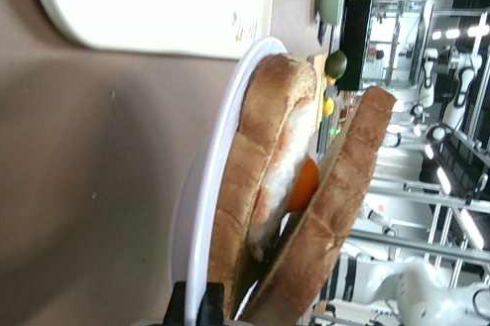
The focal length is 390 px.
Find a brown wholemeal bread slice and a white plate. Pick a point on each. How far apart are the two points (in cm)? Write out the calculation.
Brown wholemeal bread slice: pixel (302, 267), depth ≈ 17.4 cm
White plate: pixel (204, 177), depth ≈ 14.2 cm
Offset across the image ≈ 5.9 cm
Depth offset = 17.4 - 14.2 = 3.2 cm
Straight-line distance = sqrt(offset across the image^2 + depth offset^2) = sqrt(5.9^2 + 3.2^2) = 6.7 cm
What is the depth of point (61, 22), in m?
0.163
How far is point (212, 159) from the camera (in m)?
0.144
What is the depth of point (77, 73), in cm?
18.7
